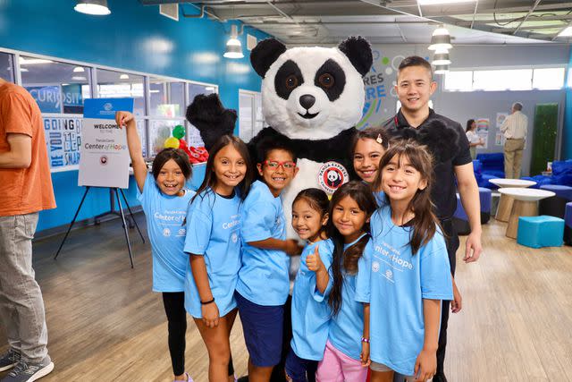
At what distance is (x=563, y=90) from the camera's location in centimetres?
1019

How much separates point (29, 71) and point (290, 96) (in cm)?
419

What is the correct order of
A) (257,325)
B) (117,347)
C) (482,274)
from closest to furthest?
(257,325)
(117,347)
(482,274)

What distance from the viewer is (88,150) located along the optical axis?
429 centimetres

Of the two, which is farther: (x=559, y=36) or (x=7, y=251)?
(x=559, y=36)

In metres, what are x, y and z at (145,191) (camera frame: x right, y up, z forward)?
(-0.57, 0.00, 1.79)

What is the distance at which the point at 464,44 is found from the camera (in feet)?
34.8

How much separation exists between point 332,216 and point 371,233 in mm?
133

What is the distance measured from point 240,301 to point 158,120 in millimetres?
5601

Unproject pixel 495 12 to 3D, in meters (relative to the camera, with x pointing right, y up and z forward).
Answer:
(2.96, 2.53, 6.24)

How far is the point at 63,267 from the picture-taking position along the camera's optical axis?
378cm

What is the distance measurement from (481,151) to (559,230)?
651 centimetres

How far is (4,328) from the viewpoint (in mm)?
2580

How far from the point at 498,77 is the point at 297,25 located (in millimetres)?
5296

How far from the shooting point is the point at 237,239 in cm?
154

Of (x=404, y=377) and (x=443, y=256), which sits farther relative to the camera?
(x=404, y=377)

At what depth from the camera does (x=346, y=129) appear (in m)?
1.75

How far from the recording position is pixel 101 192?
547 cm

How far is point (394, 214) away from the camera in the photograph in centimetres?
134

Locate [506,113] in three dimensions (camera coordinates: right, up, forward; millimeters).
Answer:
(5248, 1852, 10516)

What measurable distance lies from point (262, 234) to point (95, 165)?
3.35 metres

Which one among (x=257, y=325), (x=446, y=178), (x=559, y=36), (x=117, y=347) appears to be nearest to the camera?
(x=257, y=325)

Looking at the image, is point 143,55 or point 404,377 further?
point 143,55
